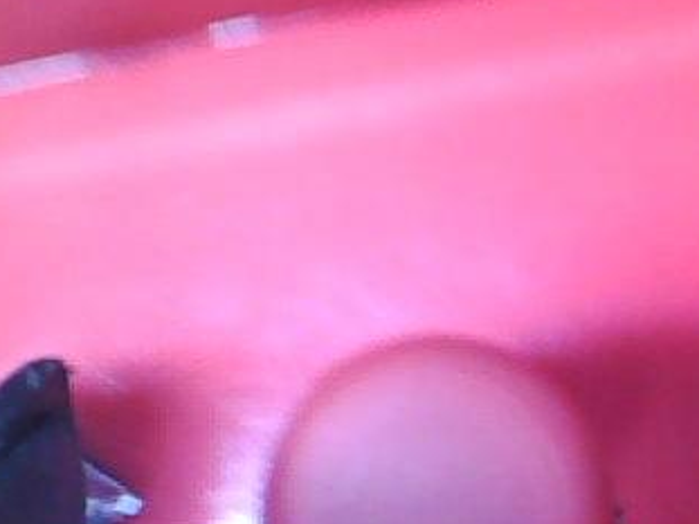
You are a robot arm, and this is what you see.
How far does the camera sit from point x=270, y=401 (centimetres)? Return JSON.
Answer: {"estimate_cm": 20.7}
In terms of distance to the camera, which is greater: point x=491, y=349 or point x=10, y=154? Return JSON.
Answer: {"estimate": "point x=10, y=154"}
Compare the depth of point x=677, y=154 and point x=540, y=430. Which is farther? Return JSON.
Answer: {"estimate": "point x=677, y=154"}
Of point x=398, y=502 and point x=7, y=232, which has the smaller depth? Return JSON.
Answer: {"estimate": "point x=398, y=502"}
